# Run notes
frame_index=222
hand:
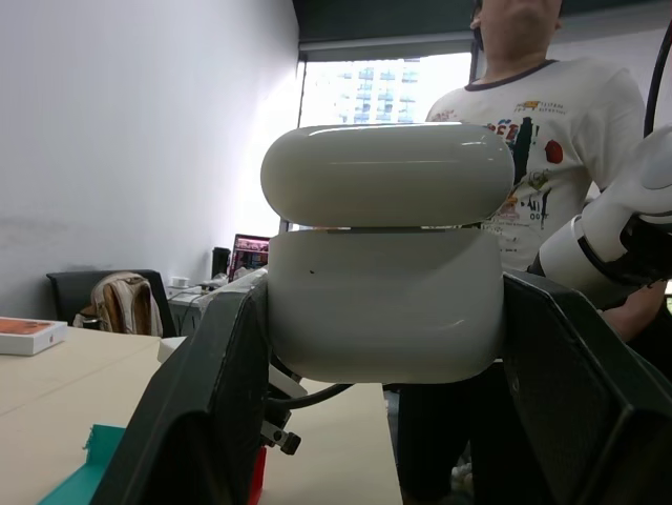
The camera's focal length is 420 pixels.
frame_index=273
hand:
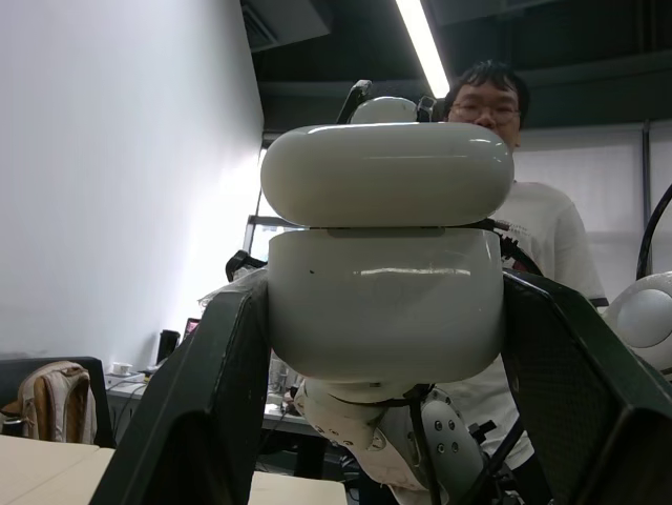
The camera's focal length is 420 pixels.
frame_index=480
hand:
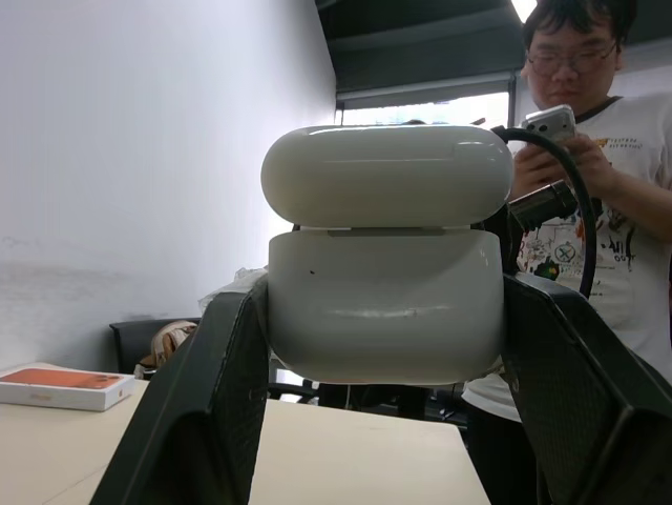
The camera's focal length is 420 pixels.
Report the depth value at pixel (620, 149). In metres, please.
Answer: Close to 0.778m.
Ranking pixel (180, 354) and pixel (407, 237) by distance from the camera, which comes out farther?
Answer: Pixel (407, 237) is more distant.
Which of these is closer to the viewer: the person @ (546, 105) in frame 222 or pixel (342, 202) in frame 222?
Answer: That's pixel (342, 202) in frame 222.
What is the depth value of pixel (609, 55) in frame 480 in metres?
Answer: 0.784m.
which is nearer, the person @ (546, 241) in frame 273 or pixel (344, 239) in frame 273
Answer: It looks like pixel (344, 239) in frame 273 is nearer.
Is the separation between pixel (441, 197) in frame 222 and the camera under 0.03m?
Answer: no
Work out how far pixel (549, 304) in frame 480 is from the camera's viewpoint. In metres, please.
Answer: Approximately 0.074m.
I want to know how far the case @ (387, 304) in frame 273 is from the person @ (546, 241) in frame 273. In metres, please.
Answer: Estimated: 0.956m.
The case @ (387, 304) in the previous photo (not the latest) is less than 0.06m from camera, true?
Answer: no
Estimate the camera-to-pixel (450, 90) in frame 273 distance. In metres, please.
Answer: Depth: 0.961m.
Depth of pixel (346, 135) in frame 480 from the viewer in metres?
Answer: The depth is 0.084m.
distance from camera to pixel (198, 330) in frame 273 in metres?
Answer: The depth is 0.071m.
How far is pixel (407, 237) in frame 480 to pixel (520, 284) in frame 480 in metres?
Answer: Roughly 0.026m.
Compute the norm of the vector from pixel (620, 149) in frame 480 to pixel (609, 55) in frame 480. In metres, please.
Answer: approx 0.184m
